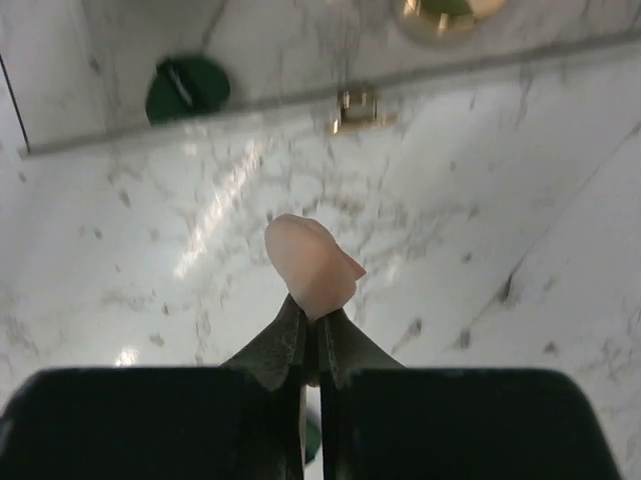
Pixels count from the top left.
**How far is the spot at pixel (517,150) from me, looking through this camera? Answer in centimeters.**
23.7

**distance from camera to the spot at pixel (39,275)? Answer in centimeters.**
28.3

**For this image, determine the depth of the spot at pixel (525,218). Answer in centimeters.**
24.4

**I'm checking: the spot at pixel (74,18) further than 13 cm from the camera? Reply YES or NO.**
YES

**What distance is there between the spot at pixel (344,65) and the spot at pixel (391,346)? Answer in centimeters.**
18.5

**Find the distance between the spot at pixel (344,65) and the camera. Answer in centimeters.**
23.5

